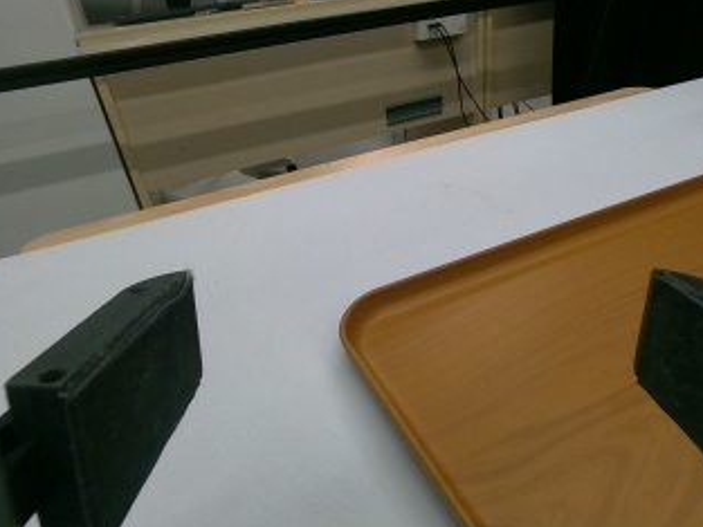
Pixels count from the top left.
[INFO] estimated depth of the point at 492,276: 10.7 inches
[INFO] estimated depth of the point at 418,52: 58.3 inches
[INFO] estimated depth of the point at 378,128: 61.0 inches
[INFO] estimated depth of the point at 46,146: 47.0 inches
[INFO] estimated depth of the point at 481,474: 6.6 inches
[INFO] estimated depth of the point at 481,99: 63.8 inches
